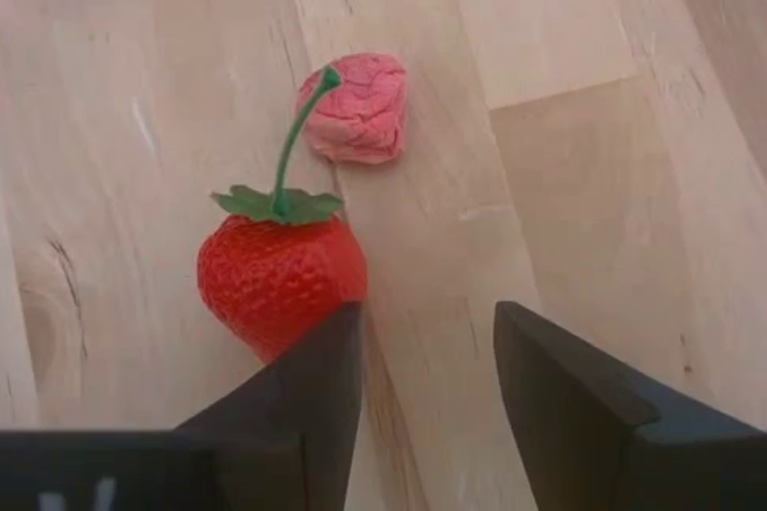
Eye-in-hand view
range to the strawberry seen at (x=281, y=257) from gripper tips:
0.036 metres
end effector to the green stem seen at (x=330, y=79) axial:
0.036 metres
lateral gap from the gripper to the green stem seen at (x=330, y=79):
left 0.025 metres
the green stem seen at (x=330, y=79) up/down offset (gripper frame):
up 0.046 metres
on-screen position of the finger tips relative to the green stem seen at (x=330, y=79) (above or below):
below
